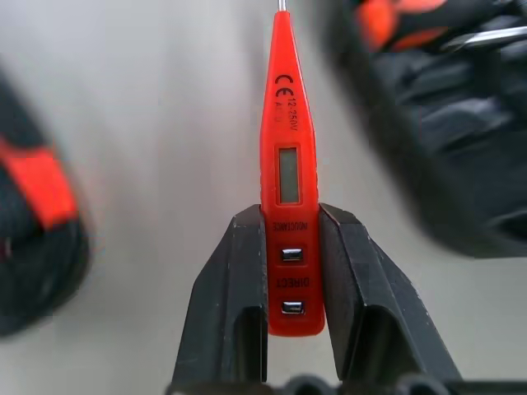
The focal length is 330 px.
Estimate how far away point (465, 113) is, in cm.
13.1
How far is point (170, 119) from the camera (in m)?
0.121
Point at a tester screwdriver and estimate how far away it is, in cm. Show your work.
Location: (284, 177)
Opposite edges: (260, 169), (316, 166)
Size in pixels = √((316 − 260)² + (169 − 166)²) = 56 px
Physical size ≈ 1.5 cm
Depth = focal length × physical size ÷ size in pixels = 330 × 1.5 ÷ 56 = 8.8 cm
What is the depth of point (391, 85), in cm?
12.5
